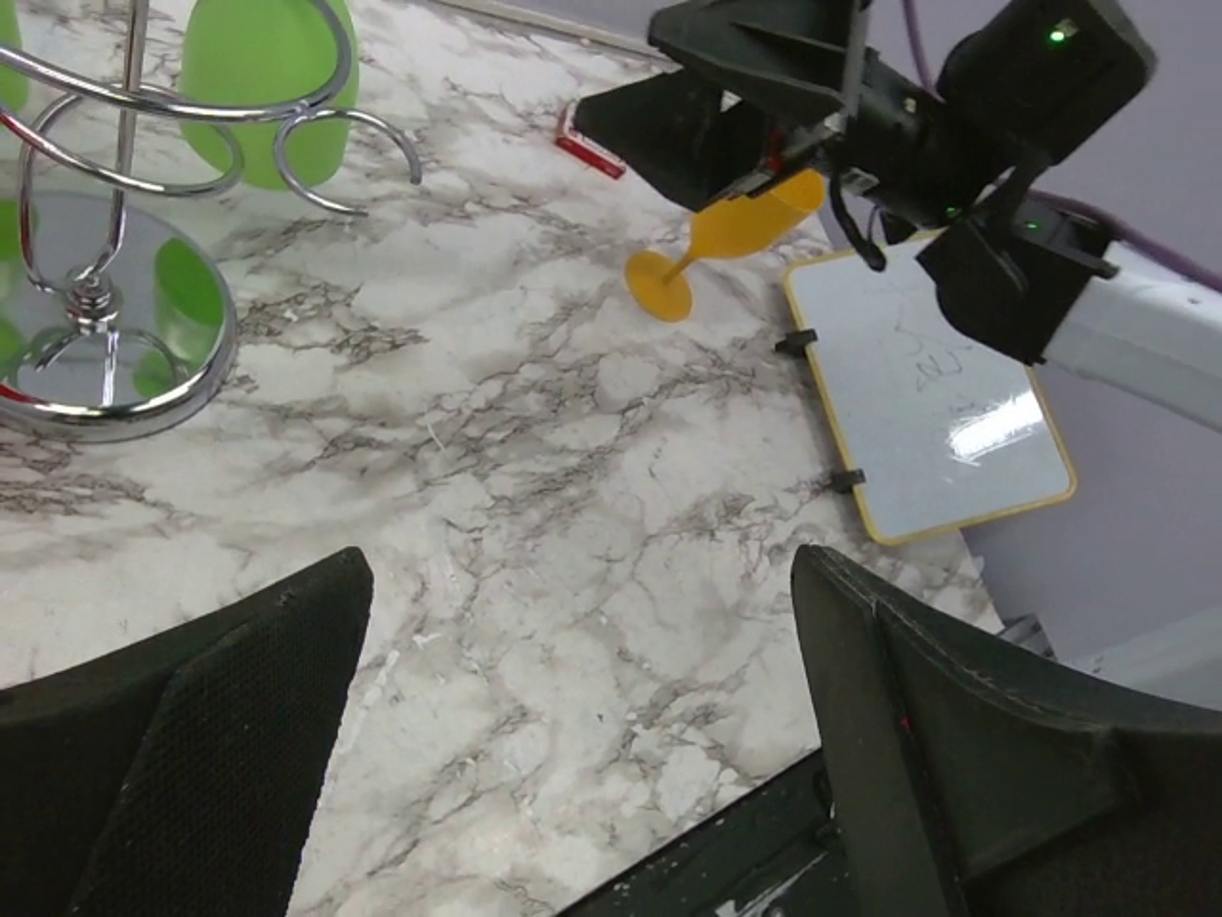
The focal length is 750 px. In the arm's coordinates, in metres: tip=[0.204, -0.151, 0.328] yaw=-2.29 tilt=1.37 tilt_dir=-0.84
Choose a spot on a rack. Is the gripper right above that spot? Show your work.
Rack: pixel (117, 339)
Going straight down, the gripper lands at: (270, 734)
Gap right in the image ≈ -0.117 m
Gap up in the image ≈ 0.190 m
Image right, in the arm's axes = (cos(yaw), sin(yaw)) = (cos(-2.29), sin(-2.29)) = (-0.659, -0.752)
Image up, in the arm's axes = (-sin(yaw), cos(yaw)) = (0.752, -0.659)
Move = gap right × image right + gap up × image up = -0.117 × (-0.659, -0.752) + 0.190 × (0.752, -0.659) = (0.220, -0.037) m
Target = tip + move = (0.204, -0.151) + (0.220, -0.037) = (0.424, -0.188) m
Length of the move = √(0.220² + (-0.037)²) = 0.223 m
Lined up (within 0.02 m)? 0.223 ≥ 0.02, so no
